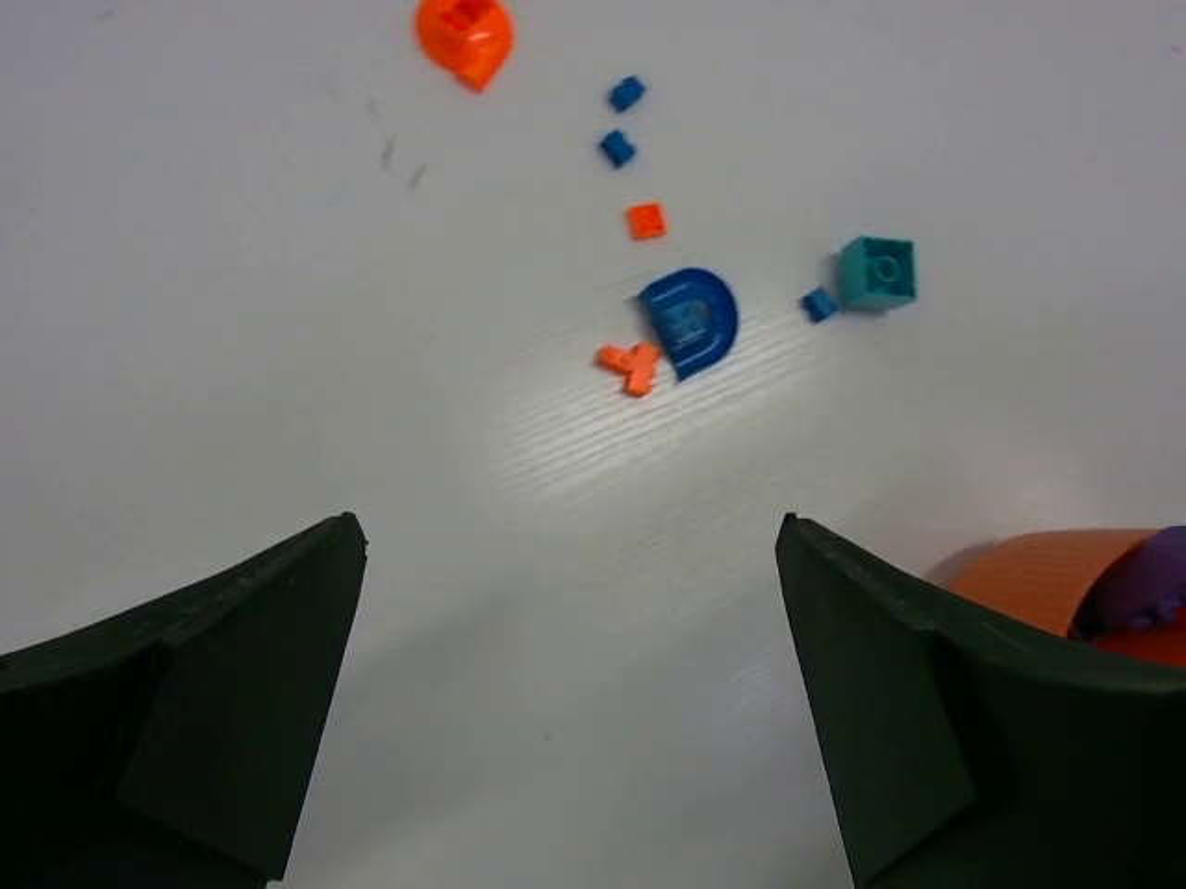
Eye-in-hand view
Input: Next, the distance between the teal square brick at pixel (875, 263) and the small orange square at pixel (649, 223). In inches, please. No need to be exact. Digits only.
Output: 5
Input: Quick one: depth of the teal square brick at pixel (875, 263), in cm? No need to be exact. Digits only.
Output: 36
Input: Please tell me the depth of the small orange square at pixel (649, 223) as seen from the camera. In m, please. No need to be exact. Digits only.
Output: 0.36
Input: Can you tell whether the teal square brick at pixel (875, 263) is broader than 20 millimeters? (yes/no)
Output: Yes
